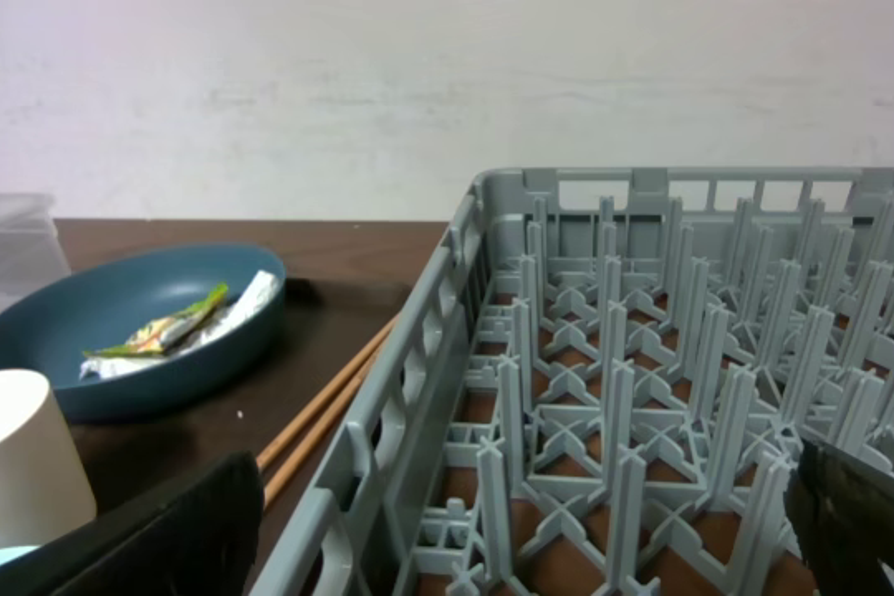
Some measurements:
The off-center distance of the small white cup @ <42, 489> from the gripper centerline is 223 mm to the left.
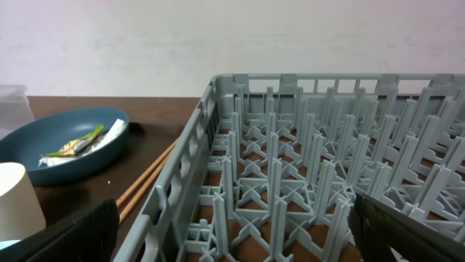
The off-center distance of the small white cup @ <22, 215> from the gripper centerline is 223 mm to the left.
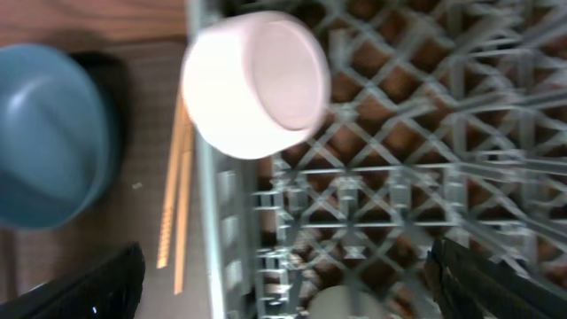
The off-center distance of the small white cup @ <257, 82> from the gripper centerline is 17 mm to the left.
